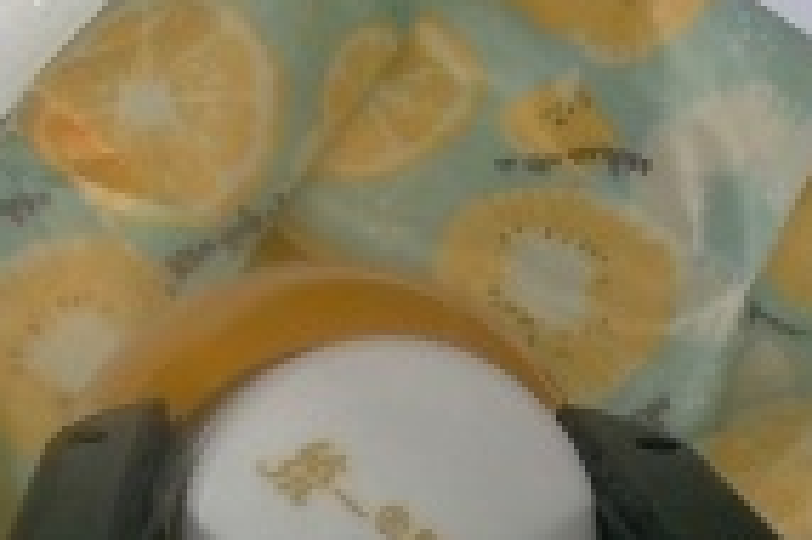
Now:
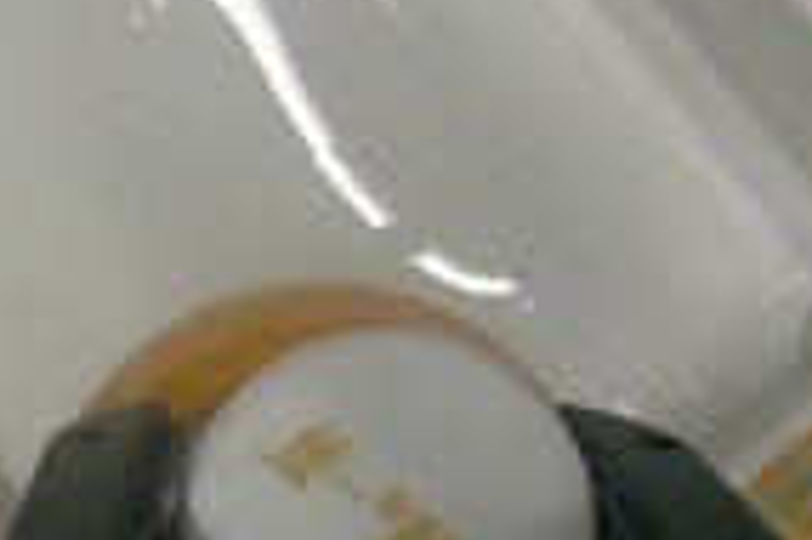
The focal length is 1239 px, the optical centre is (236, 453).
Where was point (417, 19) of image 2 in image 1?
out of view
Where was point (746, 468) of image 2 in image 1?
[53, 55]
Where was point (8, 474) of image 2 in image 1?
out of view
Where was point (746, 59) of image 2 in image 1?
out of view
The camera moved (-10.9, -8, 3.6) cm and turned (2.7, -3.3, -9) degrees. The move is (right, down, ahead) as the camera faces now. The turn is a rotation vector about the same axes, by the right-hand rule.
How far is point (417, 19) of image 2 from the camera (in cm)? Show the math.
In image 1: out of view, so can't triangulate
Estimated depth: about 28.3 cm
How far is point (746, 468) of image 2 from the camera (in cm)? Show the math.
In image 1: (53, 55)
Lens distortion: small
Corrected for the turn = (53, 55) rotated by (-2.7, 3.3, 9) degrees = (186, 103)
Disparity in x = 186 - 746 = -560 px
Pixels from centre = 186 - 236 = -50 px
Depth = (focal length * move right - pixels from centre * move ahead) / disparity = (1239 * (-10.9) - (-50) * 3.6) / (-560) = (-13505.1 - (-180)) / (-560) = -13325.1 / (-560) = 23.8 cm
